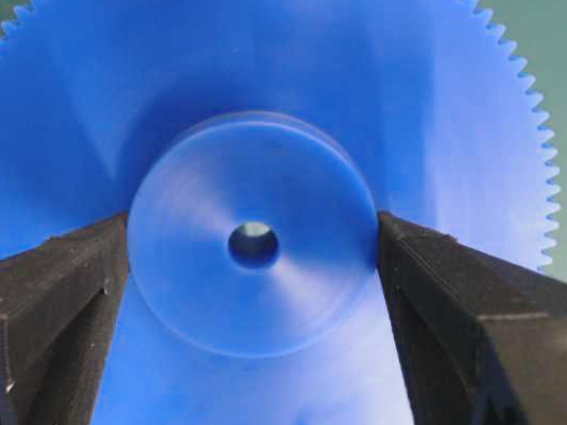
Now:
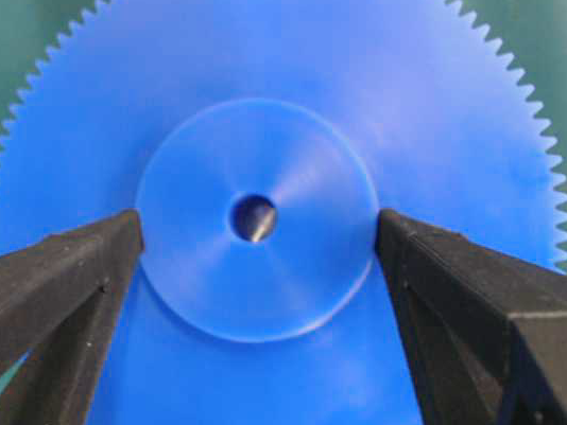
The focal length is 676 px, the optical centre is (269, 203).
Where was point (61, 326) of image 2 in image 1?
on the gripper
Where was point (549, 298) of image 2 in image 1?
on the gripper
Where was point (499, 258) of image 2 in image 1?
on the gripper
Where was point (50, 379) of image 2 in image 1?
on the gripper
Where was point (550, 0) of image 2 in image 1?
out of view
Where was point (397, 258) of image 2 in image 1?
on the gripper
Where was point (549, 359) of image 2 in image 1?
on the gripper
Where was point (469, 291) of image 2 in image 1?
on the gripper
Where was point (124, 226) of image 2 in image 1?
moved
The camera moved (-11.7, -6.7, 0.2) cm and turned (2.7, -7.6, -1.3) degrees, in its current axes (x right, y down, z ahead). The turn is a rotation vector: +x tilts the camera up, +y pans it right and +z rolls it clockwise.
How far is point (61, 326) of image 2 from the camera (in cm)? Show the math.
Match in image 1: it moves with the camera, so can't triangulate
Estimated depth: about 13.8 cm
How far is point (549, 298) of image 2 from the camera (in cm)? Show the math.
Match in image 1: it moves with the camera, so can't triangulate
Estimated depth: about 10.1 cm
